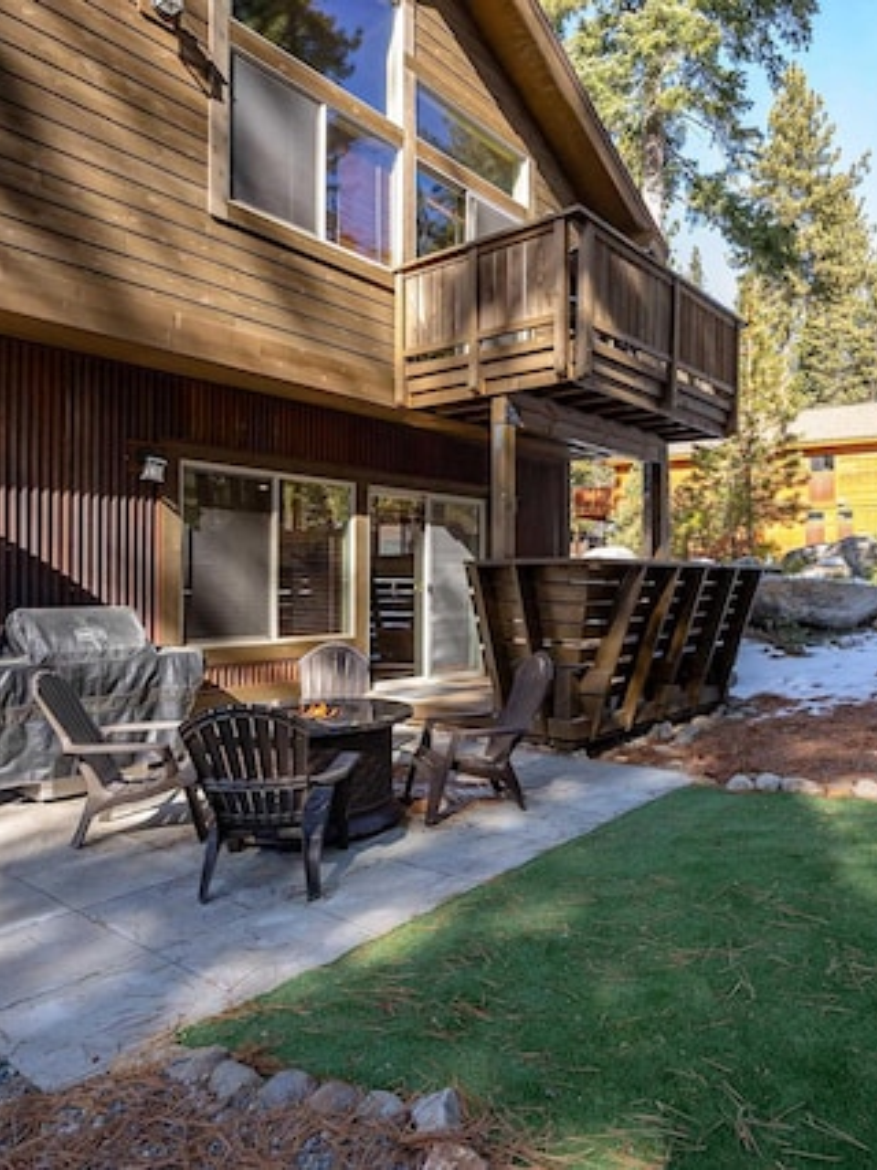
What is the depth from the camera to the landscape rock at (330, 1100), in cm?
209.3
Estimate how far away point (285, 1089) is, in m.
2.123
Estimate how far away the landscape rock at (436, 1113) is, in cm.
202.0
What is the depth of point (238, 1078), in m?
2.164
